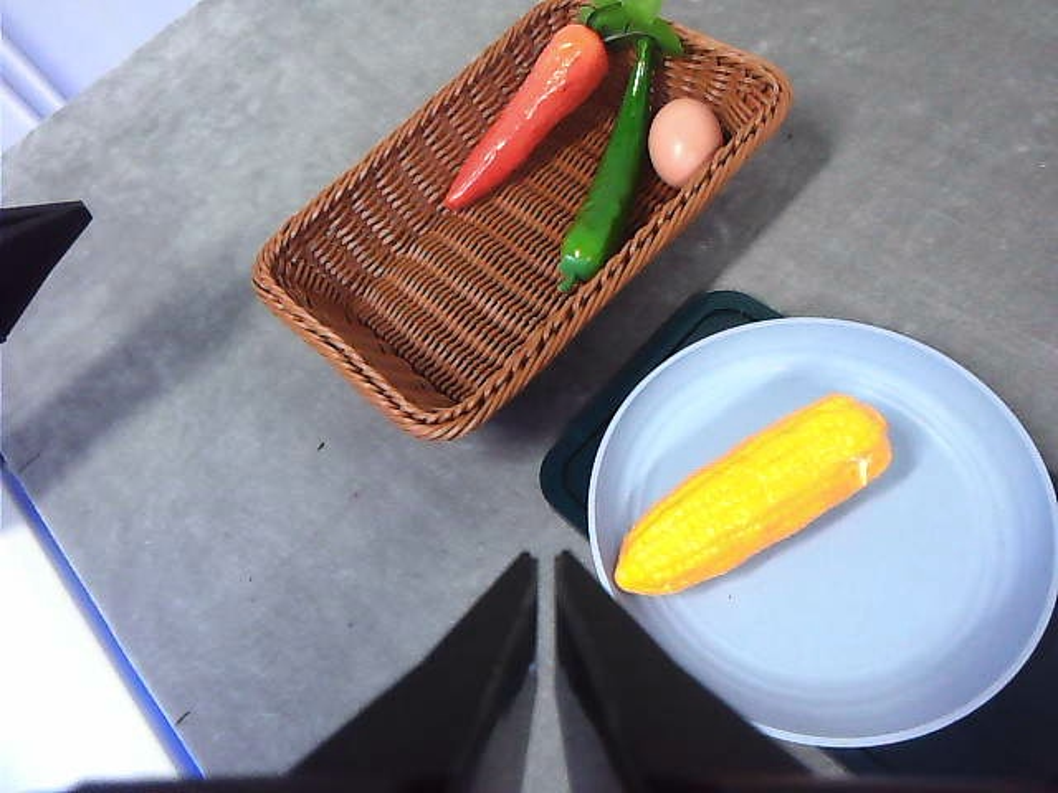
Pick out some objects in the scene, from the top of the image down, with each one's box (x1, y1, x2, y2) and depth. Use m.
1. brown wicker basket: [253, 0, 792, 439]; 0.456 m
2. red chili pepper: [443, 23, 608, 210]; 0.460 m
3. green chili pepper: [559, 36, 658, 291]; 0.414 m
4. brown egg: [648, 97, 722, 188]; 0.427 m
5. black tray: [539, 291, 1058, 781]; 0.300 m
6. light blue plate: [589, 319, 1058, 747]; 0.326 m
7. yellow corn cob: [615, 395, 891, 595]; 0.320 m

